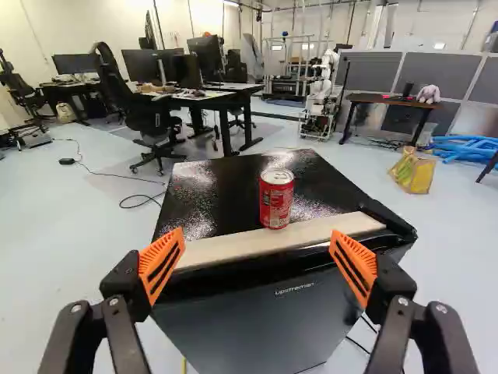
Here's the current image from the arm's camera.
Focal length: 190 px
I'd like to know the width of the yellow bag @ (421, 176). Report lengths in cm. The yellow bag @ (421, 176): about 39.3 cm.
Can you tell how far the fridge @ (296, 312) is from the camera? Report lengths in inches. 15.2 in or so.
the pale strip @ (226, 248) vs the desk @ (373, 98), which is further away I'd go with the desk.
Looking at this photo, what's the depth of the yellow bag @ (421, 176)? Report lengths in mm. That's 1741 mm.
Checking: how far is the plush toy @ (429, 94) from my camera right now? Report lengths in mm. About 2211 mm.
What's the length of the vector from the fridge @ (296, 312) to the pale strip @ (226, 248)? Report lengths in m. roughly 0.215 m
